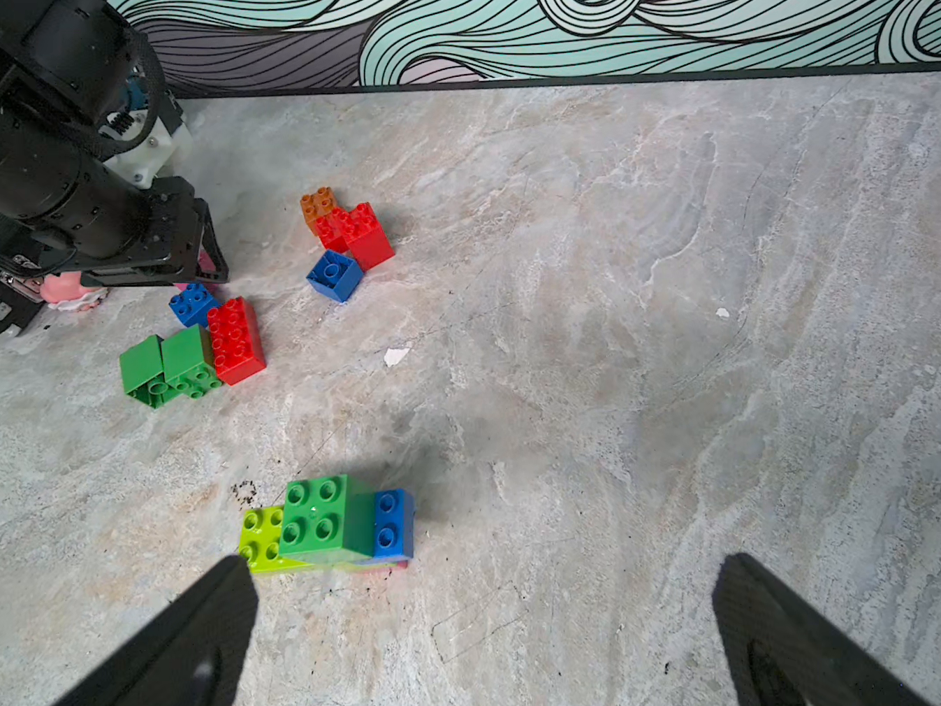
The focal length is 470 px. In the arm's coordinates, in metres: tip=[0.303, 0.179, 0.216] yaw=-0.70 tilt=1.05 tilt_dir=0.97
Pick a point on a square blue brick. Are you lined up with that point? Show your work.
Square blue brick: pixel (337, 275)
Going straight down, the gripper lands at: (534, 623)
Gap right in the picture ≈ -0.149 m
Gap up in the picture ≈ 0.230 m
Picture right, in the arm's axes = (cos(yaw), sin(yaw)) = (cos(-0.70), sin(-0.70)) = (0.765, -0.644)
Picture up, in the arm's axes = (-sin(yaw), cos(yaw)) = (0.644, 0.765)
Move = gap right * picture right + gap up * picture up = -0.149 * (0.765, -0.644) + 0.230 * (0.644, 0.765) = (0.034, 0.272) m
Goal = tip + move = (0.303, 0.179) + (0.034, 0.272) = (0.337, 0.451) m
Distance to move = sqrt(0.034^2 + 0.272^2) = 0.274 m
Lined up (within 0.02 m)? 0.274 >= 0.02, so no
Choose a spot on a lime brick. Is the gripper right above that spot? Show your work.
Lime brick: pixel (263, 522)
Going straight down, the gripper lands at: (534, 623)
Gap right in the picture ≈ -0.146 m
Gap up in the picture ≈ 0.042 m
Picture right, in the arm's axes = (cos(yaw), sin(yaw)) = (cos(-0.70), sin(-0.70)) = (0.765, -0.644)
Picture up, in the arm's axes = (-sin(yaw), cos(yaw)) = (0.644, 0.765)
Move = gap right * picture right + gap up * picture up = -0.146 * (0.765, -0.644) + 0.042 * (0.644, 0.765) = (-0.085, 0.126) m
Goal = tip + move = (0.303, 0.179) + (-0.085, 0.126) = (0.218, 0.305) m
Distance to move = sqrt((-0.085)^2 + 0.126^2) = 0.152 m
Lined up (within 0.02 m)? 0.152 >= 0.02, so no
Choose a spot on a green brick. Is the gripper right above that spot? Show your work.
Green brick: pixel (328, 505)
Going straight down, the gripper lands at: (534, 623)
Gap right in the picture ≈ -0.093 m
Gap up in the picture ≈ 0.042 m
Picture right, in the arm's axes = (cos(yaw), sin(yaw)) = (cos(-0.70), sin(-0.70)) = (0.765, -0.644)
Picture up, in the arm's axes = (-sin(yaw), cos(yaw)) = (0.644, 0.765)
Move = gap right * picture right + gap up * picture up = -0.093 * (0.765, -0.644) + 0.042 * (0.644, 0.765) = (-0.044, 0.092) m
Goal = tip + move = (0.303, 0.179) + (-0.044, 0.092) = (0.259, 0.271) m
Distance to move = sqrt((-0.044)^2 + 0.092^2) = 0.102 m
Lined up (within 0.02 m)? 0.102 >= 0.02, so no
